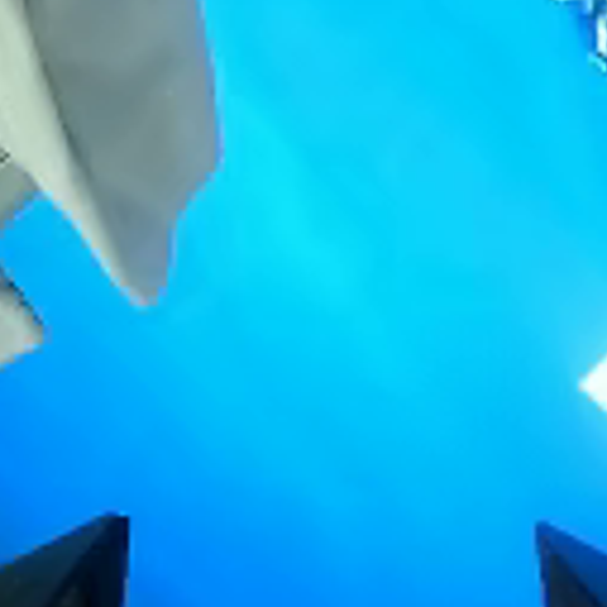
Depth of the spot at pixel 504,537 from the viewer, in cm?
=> 39.3 centimetres
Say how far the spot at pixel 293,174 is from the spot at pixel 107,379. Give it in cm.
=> 9.7 centimetres
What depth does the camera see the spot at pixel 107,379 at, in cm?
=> 37.3 centimetres
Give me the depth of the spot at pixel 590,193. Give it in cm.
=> 34.8 centimetres
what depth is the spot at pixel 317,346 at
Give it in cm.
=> 36.8 centimetres
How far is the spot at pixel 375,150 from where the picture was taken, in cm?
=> 34.3 centimetres
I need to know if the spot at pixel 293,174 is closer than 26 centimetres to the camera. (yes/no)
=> no
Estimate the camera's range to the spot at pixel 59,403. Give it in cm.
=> 37.7 centimetres
